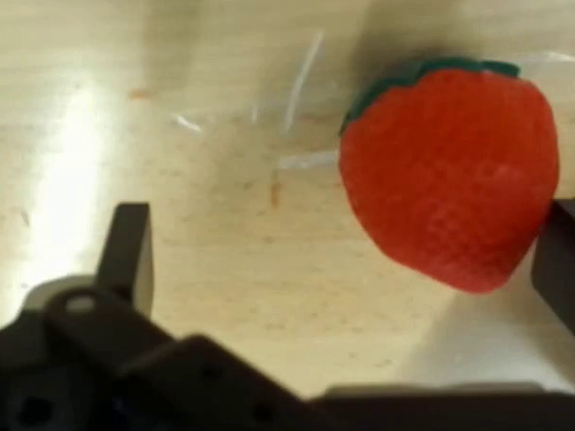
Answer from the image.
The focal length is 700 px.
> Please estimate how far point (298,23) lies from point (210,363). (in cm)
8.9 cm
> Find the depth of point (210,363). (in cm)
9.0 cm
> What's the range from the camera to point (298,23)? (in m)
0.153 m
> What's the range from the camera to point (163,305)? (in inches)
8.3 in
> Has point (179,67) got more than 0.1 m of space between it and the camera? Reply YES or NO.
YES
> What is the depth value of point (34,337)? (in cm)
10.8 cm
